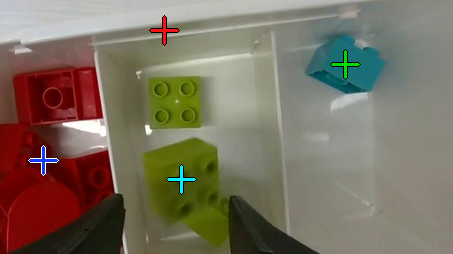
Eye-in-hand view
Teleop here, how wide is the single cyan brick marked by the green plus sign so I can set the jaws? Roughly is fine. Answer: Approximately 4 cm
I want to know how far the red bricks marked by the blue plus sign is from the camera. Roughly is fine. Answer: Approximately 22 cm
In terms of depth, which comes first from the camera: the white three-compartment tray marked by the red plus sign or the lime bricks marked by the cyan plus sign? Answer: The white three-compartment tray
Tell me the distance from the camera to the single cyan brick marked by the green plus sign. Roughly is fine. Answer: Approximately 20 cm
